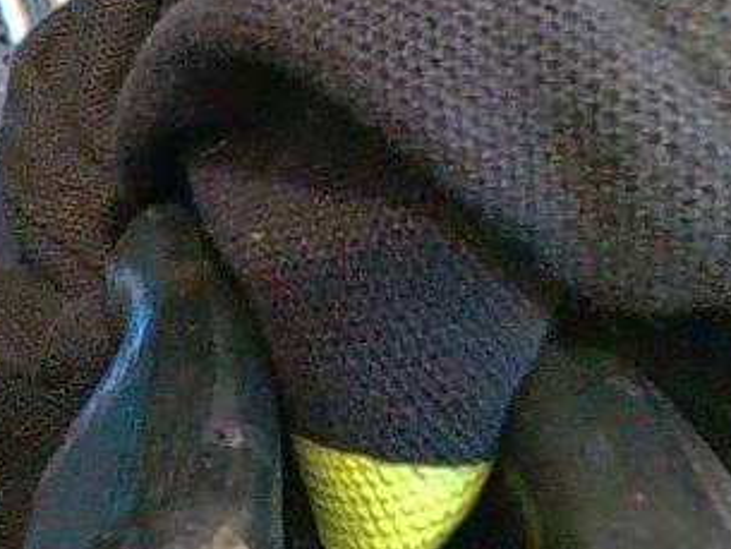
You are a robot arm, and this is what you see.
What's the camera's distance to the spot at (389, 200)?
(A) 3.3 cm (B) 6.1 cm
(B) 6.1 cm

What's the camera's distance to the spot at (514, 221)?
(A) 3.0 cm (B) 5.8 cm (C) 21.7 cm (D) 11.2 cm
(B) 5.8 cm

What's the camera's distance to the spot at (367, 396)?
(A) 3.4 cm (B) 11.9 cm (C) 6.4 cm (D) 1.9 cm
(C) 6.4 cm

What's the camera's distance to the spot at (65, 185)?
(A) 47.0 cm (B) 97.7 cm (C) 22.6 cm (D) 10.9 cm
(D) 10.9 cm

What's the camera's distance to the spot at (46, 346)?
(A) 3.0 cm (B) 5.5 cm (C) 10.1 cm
(C) 10.1 cm

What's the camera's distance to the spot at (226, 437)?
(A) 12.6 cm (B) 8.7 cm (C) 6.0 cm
(C) 6.0 cm

